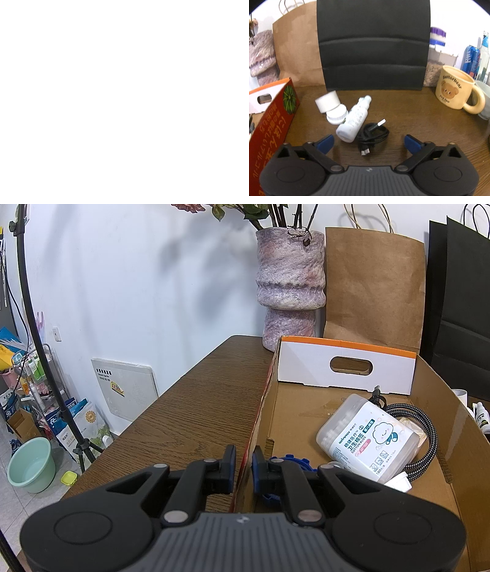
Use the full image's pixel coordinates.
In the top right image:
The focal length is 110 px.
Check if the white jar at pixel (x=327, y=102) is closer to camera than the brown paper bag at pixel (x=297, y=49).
Yes

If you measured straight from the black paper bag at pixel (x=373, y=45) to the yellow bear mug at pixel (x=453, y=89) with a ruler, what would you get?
Estimated: 20.2cm.

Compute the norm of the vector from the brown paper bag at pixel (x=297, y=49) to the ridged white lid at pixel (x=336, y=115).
About 25.0cm.

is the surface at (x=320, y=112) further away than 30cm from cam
No

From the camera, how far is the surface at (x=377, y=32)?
20.0cm, roughly.

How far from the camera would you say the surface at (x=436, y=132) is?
About 17.0cm.

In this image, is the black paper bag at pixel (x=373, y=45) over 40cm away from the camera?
No

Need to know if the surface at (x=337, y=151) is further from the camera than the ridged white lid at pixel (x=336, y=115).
No

